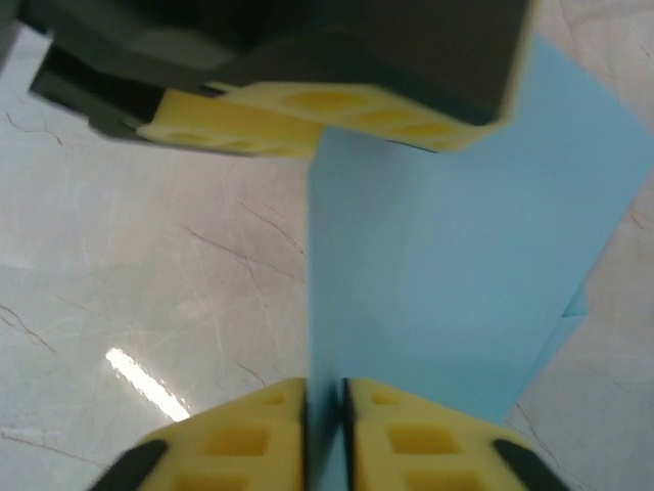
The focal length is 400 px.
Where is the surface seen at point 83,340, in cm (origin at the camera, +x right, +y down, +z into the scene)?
(-8.4, 3.3, 14.0)

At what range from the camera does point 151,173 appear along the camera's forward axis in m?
0.152

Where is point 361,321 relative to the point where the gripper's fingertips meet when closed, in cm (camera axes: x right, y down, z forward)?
(1.1, -1.1, 3.4)

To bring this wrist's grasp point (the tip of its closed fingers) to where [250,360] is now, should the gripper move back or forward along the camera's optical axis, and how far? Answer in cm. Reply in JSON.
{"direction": "forward", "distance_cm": 3.8}

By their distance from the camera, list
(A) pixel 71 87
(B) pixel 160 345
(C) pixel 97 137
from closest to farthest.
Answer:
1. (A) pixel 71 87
2. (B) pixel 160 345
3. (C) pixel 97 137

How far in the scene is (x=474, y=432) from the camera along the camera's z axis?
0.065 metres

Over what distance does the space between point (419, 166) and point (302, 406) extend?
3.54 inches

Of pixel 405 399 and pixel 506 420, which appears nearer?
pixel 405 399

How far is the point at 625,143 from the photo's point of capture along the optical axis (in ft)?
0.421

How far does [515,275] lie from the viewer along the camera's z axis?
0.124 m

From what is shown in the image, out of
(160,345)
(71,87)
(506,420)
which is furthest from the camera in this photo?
(160,345)

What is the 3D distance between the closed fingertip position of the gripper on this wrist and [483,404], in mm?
54

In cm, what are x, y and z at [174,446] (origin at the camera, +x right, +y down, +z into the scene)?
(-2.3, 3.1, 6.1)

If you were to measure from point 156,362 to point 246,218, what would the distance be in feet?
0.189

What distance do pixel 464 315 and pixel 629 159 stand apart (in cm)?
7.4

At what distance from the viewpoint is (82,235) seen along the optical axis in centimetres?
15.0

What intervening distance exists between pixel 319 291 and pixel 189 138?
6.8cm

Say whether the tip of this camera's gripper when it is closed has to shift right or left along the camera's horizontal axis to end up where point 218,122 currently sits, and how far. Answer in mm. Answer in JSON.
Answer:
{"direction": "left", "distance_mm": 21}

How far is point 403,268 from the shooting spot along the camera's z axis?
12.9 centimetres

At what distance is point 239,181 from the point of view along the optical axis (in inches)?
5.73

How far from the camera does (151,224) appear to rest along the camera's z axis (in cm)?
14.7

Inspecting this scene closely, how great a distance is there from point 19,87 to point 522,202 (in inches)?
8.12

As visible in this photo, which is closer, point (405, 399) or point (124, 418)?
point (405, 399)

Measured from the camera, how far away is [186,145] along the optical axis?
0.284 feet

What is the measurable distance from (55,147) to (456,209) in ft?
0.516

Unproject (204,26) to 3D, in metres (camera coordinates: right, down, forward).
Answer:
(-0.009, -0.018, 0.032)

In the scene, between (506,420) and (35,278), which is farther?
(35,278)
